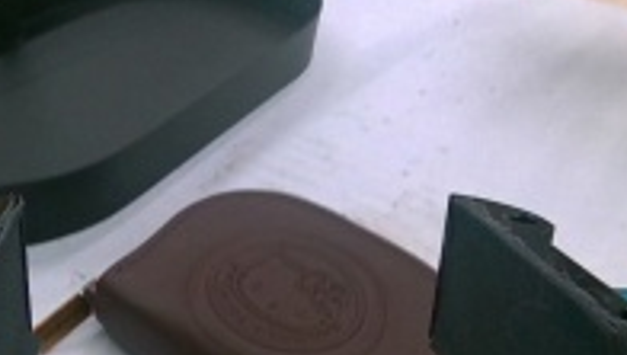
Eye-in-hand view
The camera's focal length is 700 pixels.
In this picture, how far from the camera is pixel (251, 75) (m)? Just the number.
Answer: 0.333
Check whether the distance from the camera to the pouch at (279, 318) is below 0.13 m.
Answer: No
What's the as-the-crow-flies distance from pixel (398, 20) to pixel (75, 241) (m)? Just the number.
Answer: 0.291
